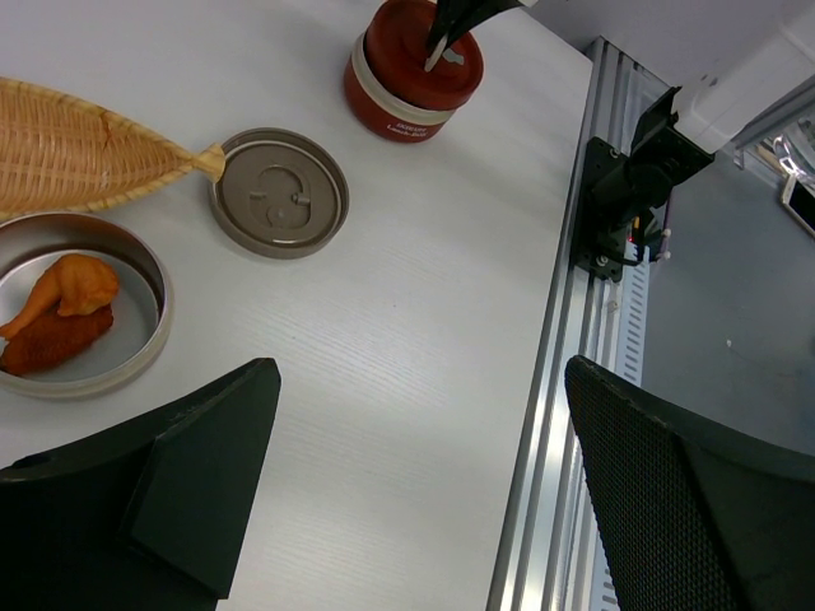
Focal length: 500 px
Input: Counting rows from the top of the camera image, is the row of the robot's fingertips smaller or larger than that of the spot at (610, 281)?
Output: Larger.
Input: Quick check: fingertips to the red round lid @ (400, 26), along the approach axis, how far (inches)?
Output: 15.6 in.
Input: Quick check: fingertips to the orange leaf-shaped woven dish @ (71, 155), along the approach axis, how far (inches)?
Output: 9.1 in.
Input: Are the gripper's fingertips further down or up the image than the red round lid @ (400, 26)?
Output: Down.
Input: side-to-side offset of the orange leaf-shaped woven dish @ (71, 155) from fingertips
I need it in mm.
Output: Left by 252 mm.
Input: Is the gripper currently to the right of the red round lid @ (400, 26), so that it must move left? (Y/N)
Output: Y.
